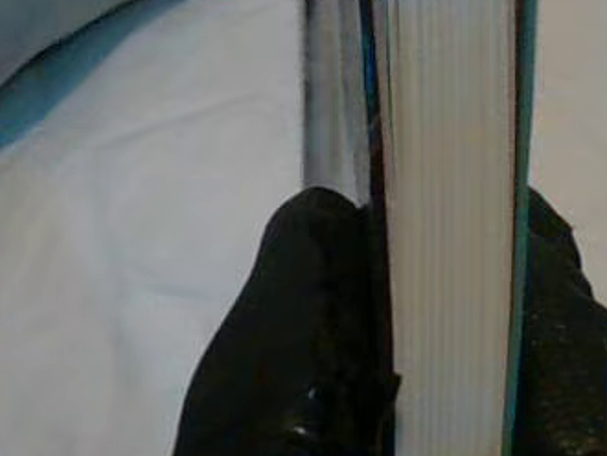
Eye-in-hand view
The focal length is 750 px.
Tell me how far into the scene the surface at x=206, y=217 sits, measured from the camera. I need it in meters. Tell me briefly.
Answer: I'd say 0.33 metres.
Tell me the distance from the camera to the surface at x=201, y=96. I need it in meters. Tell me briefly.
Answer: It's about 0.39 metres away.
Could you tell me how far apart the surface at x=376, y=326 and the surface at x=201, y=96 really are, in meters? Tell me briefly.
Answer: Around 0.34 metres, point to point.
